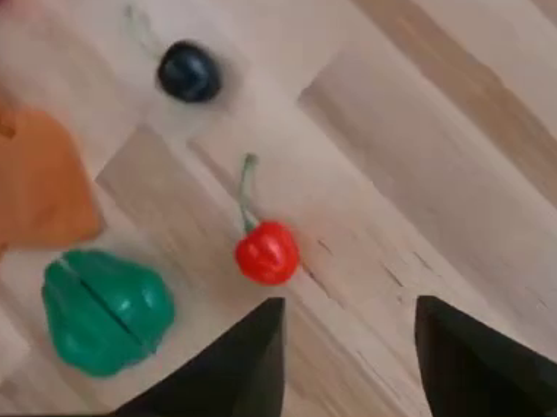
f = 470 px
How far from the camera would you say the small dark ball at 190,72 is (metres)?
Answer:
0.19 metres
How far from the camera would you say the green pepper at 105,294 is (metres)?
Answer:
0.18 metres
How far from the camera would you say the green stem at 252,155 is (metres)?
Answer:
0.20 metres
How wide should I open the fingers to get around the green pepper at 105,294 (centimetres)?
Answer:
5 centimetres
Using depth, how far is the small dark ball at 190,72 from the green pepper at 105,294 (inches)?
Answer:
4 inches
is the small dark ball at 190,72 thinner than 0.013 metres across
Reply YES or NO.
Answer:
NO
